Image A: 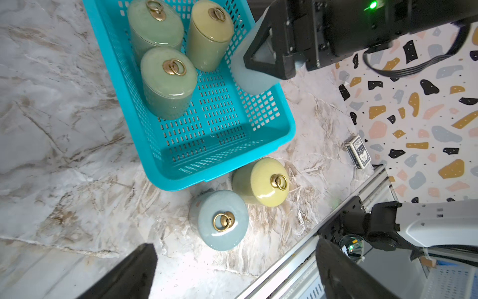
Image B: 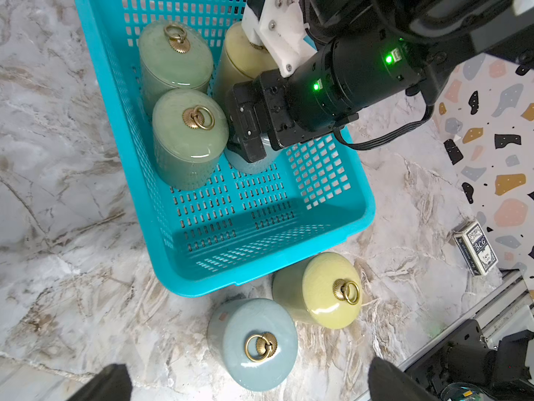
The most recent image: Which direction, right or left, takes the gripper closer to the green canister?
left
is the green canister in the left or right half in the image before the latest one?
left
